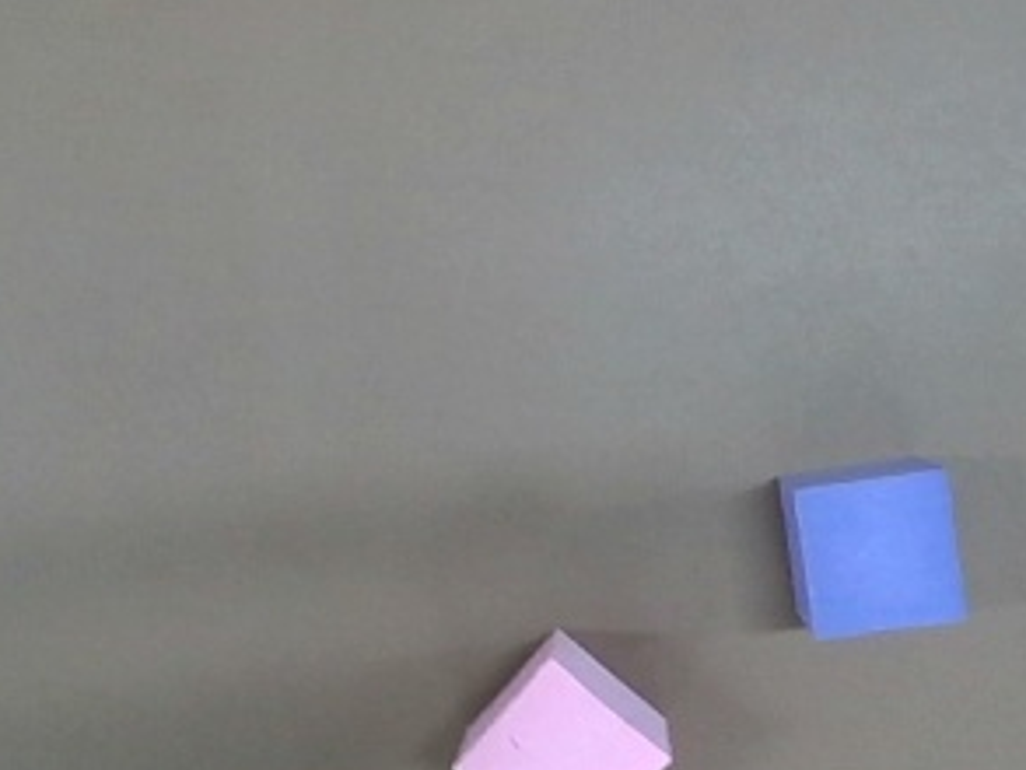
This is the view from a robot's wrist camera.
Would the left-right distance between the light blue block near (873, 523) and the pink block near (572, 747) start shrinking if the light blue block near (873, 523) rolled toward the left of the picture?
A. no B. yes
B.

Which direction, left or right in the image, do you nudge the pink block near (572, 747) to move it nearer the light blue block near (873, 523)?
A. left B. right
B.

